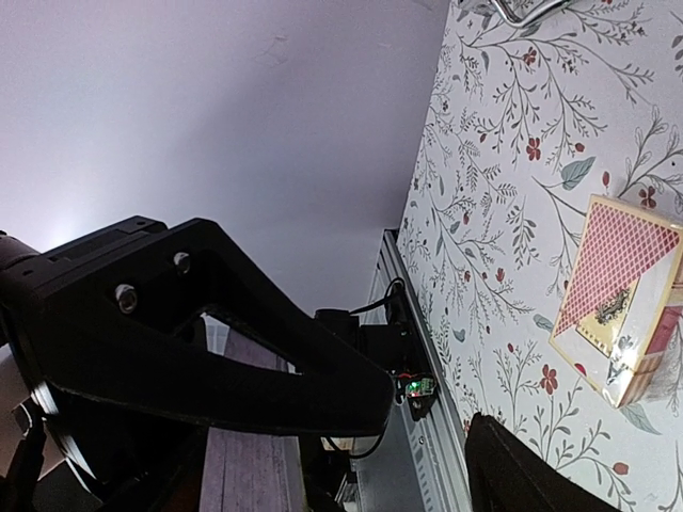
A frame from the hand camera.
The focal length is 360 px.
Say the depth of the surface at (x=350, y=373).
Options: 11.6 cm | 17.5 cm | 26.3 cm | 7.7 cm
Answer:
7.7 cm
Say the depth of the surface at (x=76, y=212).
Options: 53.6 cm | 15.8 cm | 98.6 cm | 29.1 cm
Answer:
53.6 cm
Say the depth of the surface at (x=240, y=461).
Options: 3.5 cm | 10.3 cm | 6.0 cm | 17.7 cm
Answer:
6.0 cm
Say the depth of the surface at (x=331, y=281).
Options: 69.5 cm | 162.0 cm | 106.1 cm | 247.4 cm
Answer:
69.5 cm
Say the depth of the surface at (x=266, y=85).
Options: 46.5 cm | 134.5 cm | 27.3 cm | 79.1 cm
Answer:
46.5 cm
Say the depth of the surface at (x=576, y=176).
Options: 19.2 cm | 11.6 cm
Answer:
19.2 cm
